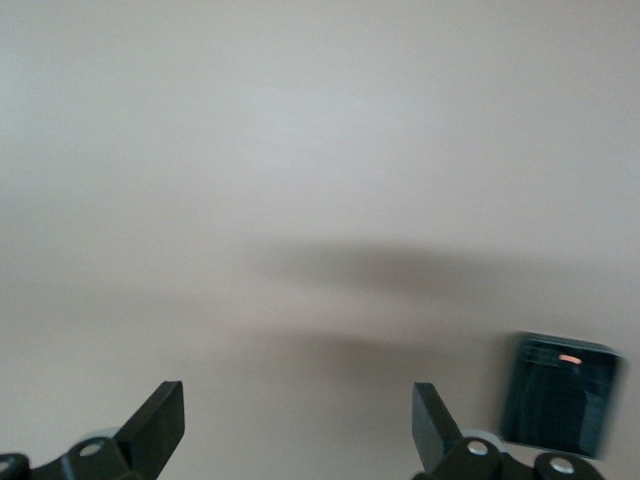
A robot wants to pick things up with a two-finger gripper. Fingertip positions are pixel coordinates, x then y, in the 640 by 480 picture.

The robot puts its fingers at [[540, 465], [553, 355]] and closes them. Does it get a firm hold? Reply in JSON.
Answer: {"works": false, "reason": "finger_hits_object"}

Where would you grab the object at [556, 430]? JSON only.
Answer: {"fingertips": [[491, 379], [617, 401]]}

